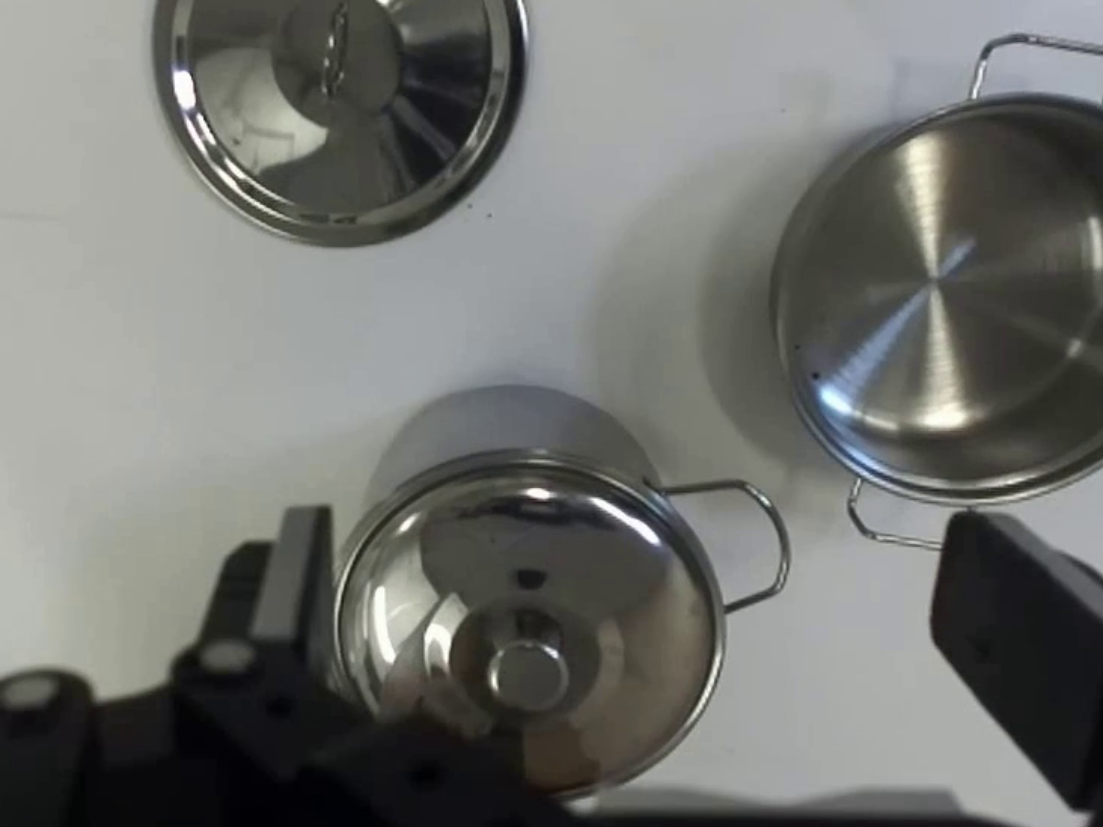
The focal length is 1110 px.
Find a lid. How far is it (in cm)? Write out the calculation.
Location: (574, 559)
Edges: (361, 532), (708, 689)
Size in the image = √((708 − 361)² + (689 − 532)²) = 381 px
Actual size ≈ 9.2 cm
Distance from the camera = focal length × actual size / size in the image = 1110 × 9.2 / 381 = 26.8 cm
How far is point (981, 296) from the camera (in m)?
0.29
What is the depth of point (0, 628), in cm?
35.9
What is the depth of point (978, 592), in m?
0.15
